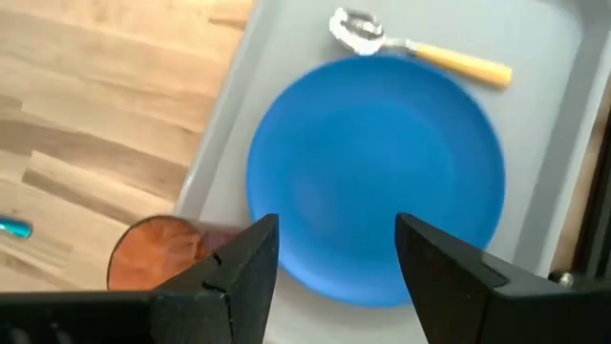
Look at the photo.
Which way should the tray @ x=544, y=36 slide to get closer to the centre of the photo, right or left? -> left
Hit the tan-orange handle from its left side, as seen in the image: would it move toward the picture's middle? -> no
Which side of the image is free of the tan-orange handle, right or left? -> left
